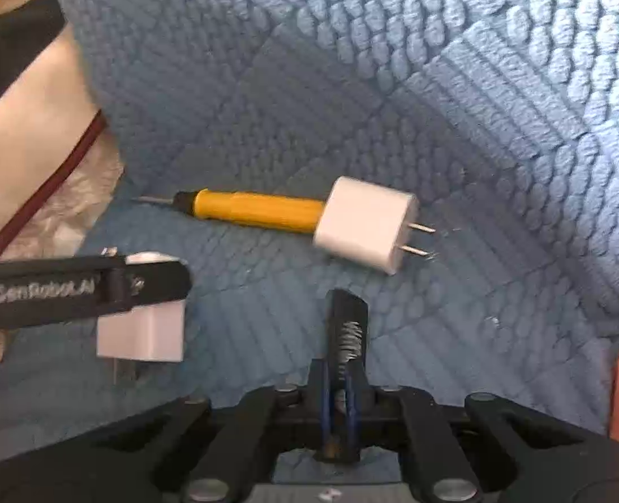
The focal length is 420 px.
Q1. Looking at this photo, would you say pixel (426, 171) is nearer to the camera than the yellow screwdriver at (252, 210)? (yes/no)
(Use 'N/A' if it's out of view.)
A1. yes

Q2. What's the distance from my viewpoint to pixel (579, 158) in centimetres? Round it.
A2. Roughly 14 cm from the viewpoint.

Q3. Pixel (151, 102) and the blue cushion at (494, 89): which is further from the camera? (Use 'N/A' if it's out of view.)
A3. Probably pixel (151, 102).

